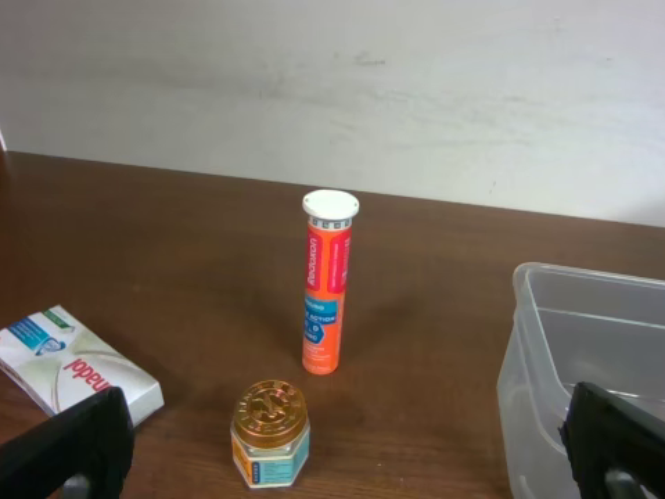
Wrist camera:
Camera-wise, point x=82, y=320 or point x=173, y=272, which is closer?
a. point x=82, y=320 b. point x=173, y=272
a
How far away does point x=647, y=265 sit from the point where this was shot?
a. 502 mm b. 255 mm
a
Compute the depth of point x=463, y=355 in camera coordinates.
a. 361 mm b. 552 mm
a
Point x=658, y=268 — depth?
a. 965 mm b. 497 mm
b
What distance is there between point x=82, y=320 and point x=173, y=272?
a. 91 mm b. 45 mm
a
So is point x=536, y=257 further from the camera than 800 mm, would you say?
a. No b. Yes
a
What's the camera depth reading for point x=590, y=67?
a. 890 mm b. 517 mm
b
